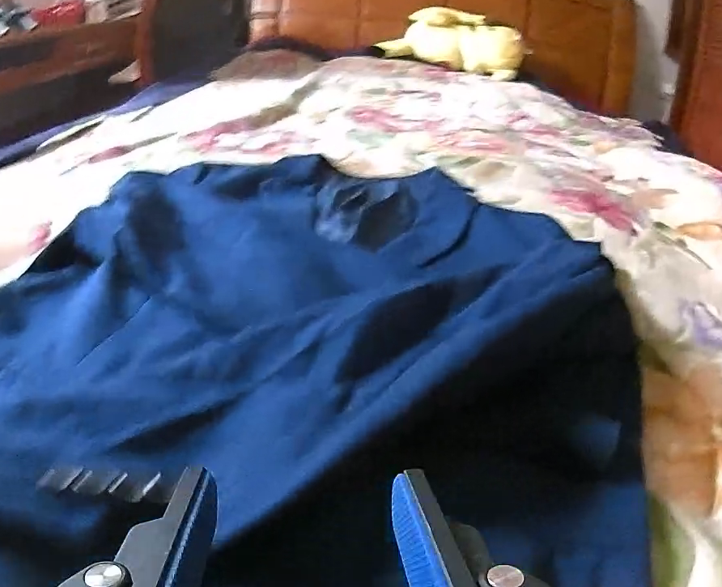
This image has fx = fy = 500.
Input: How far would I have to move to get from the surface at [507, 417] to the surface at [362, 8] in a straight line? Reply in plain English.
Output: Roughly 1797 mm.
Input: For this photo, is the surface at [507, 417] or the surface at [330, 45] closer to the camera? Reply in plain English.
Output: The surface at [507, 417] is nearer the lens.
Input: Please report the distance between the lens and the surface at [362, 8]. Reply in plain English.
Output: Close to 1652 mm.
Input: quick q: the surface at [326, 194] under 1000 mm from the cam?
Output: Yes
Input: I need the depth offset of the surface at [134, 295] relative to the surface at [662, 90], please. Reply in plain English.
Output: Just about -1280 mm.
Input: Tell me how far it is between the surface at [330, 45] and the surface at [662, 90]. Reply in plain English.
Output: Around 1319 mm.
